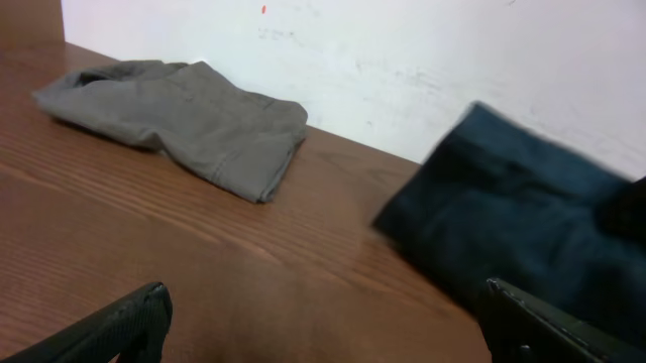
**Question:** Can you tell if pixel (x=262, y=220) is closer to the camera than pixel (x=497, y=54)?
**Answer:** yes

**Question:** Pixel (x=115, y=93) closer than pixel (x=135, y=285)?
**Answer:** no

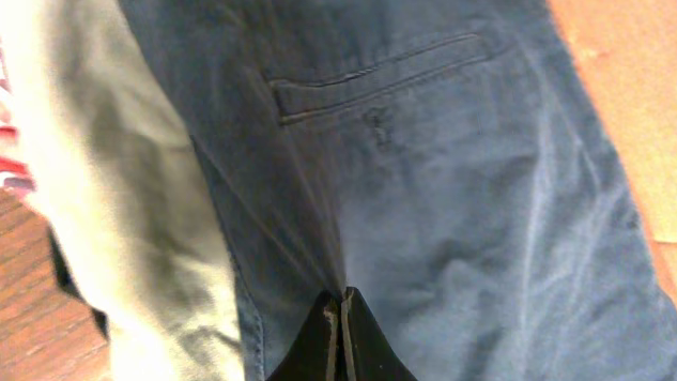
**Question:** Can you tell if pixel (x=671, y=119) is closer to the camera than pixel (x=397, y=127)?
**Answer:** no

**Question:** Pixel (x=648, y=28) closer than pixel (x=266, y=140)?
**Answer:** no

